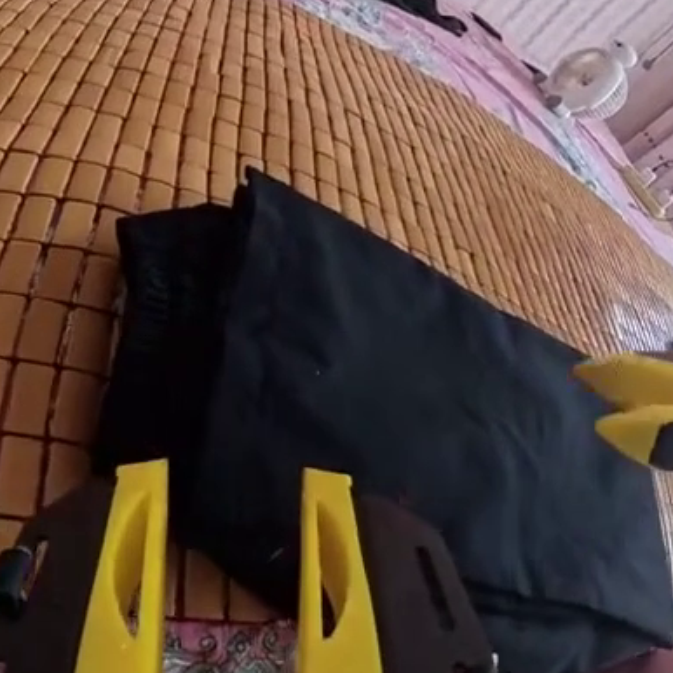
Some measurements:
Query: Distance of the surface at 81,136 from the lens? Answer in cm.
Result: around 42 cm
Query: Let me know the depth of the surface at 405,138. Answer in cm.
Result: around 78 cm
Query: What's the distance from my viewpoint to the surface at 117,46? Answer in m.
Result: around 0.54 m
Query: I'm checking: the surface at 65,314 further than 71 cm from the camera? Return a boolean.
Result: false
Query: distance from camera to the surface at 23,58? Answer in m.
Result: around 0.46 m
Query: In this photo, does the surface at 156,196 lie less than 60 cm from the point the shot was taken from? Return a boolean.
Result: true
